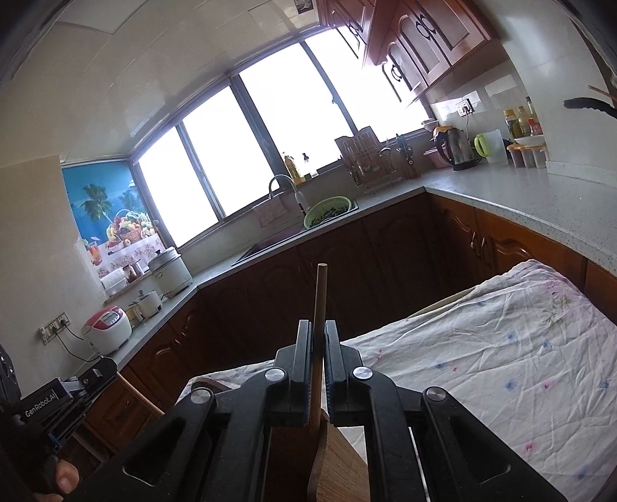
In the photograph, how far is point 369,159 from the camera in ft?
4.629

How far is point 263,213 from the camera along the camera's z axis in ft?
5.873

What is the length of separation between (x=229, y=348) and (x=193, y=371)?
0.386 meters

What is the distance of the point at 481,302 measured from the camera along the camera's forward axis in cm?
30.1

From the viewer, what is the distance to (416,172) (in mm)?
1351

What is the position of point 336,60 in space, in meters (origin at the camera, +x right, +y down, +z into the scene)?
(0.215, -1.580, 1.523)

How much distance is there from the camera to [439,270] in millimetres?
1156

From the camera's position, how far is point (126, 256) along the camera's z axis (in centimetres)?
162.7

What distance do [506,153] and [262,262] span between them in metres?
1.358

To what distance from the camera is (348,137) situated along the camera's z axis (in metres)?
1.458

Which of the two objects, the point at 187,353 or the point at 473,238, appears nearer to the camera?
the point at 473,238

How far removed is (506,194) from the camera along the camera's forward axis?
1.602ft

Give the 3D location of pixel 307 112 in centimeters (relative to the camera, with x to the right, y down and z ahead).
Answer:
(-1.5, -111.3, 170.5)

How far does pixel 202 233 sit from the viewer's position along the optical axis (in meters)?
2.060

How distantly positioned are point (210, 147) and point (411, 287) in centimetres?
194.7

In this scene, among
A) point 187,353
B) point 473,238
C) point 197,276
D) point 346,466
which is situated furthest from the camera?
point 197,276

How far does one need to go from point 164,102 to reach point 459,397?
2.476 metres

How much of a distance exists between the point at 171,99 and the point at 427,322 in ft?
7.837

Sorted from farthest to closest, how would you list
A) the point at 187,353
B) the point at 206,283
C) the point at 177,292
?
the point at 177,292, the point at 206,283, the point at 187,353

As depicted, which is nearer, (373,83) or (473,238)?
(473,238)

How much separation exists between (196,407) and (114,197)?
2.430 meters

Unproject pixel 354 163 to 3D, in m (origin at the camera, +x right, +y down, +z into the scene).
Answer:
(0.285, -0.552, 1.437)

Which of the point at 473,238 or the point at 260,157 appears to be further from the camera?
the point at 260,157
